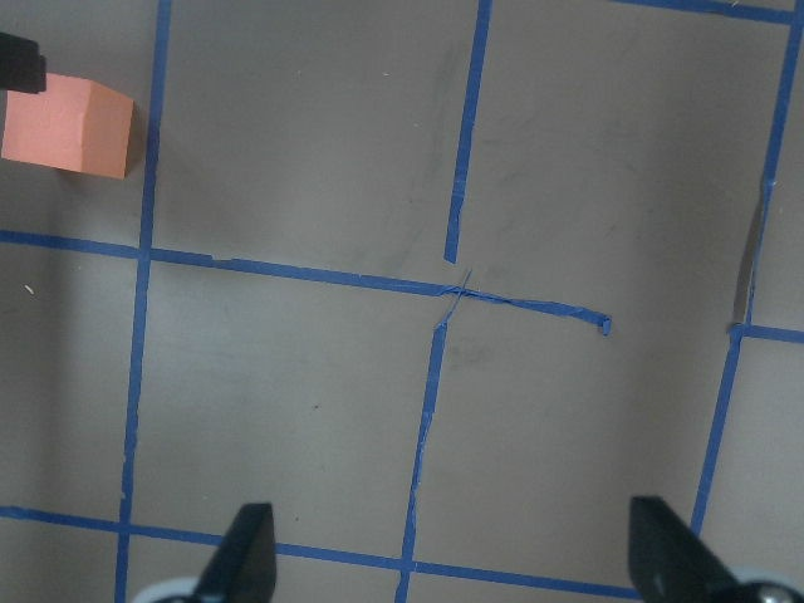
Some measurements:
### Which way is the orange block located at (73, 126) from the fingertips, left or right, and how far?
left: 24.0 cm

### Checking: how far is the orange block located at (73, 126) from my camera right now?
about 39.7 cm

